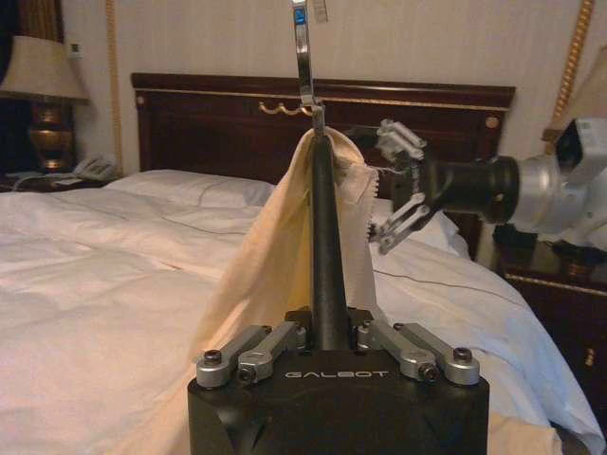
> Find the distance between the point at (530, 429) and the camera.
It's 50.5 centimeters away.
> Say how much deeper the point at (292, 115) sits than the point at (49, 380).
Just about 132.0 centimeters.
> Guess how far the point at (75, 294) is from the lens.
It's 79.3 centimeters away.
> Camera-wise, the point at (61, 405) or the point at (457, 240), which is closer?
I'd say the point at (61, 405).
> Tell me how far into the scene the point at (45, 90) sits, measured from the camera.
Its depth is about 202.3 centimeters.
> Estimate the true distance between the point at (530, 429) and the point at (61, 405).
About 64.5 centimeters, straight-line.
